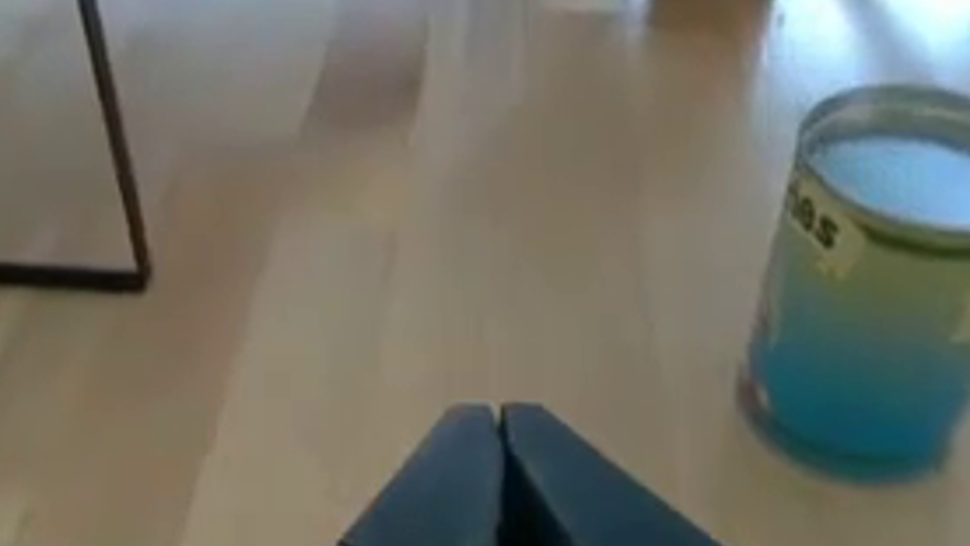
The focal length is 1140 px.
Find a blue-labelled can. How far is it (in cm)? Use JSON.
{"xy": [929, 176], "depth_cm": 29.9}
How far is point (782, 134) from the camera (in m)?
0.476
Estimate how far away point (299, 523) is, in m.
0.330
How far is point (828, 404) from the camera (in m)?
0.323
